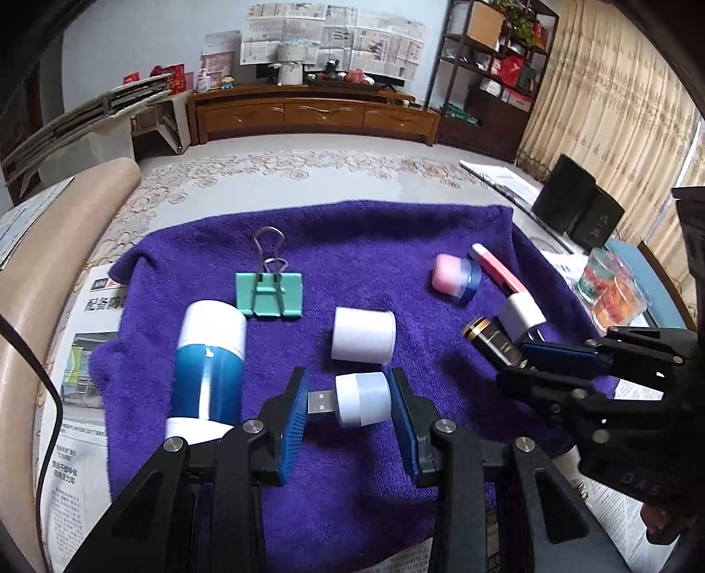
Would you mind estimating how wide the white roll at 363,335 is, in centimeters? Probably around 3.1 centimeters.
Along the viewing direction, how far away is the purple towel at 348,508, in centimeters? Around 9.9 centimeters.
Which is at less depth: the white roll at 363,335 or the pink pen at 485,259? The white roll.
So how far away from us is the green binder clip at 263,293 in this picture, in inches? Roughly 6.1 inches.
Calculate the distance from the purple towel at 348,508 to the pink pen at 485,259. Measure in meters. I'd say 0.211 meters.
